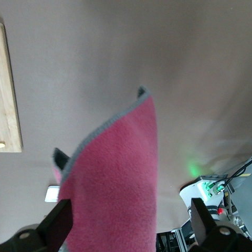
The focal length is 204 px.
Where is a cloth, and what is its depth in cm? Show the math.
Pixel: (118, 179)
Edge pixels: (62, 169), (157, 169)
Apparent span = 157 - 62 = 95 px
Actual span: about 8.1 cm
Distance from the camera = focal length * actual span / apparent span = 204 * 8.1 / 95 = 17.4 cm
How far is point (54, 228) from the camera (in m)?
0.121
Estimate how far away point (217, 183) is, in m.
0.867
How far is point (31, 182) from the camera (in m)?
0.644
